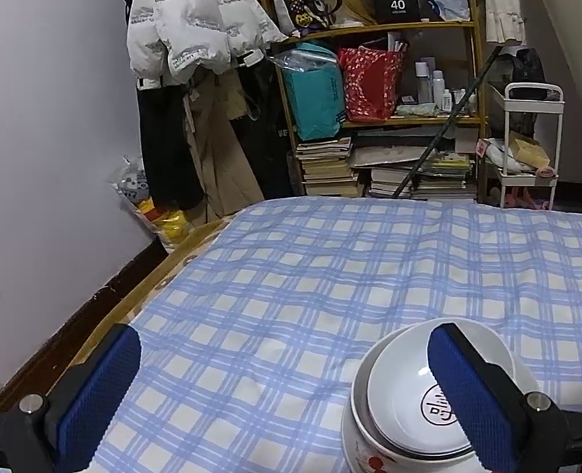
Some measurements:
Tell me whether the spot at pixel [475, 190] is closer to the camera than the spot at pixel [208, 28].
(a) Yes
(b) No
(b)
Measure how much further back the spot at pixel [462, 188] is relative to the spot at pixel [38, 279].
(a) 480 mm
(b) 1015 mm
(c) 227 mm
(c)
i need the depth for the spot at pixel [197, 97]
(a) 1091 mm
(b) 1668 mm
(a)
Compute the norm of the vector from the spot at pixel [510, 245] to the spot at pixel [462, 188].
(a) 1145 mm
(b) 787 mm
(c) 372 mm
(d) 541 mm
(b)
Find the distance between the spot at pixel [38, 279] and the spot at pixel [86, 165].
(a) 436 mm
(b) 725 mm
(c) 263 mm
(a)
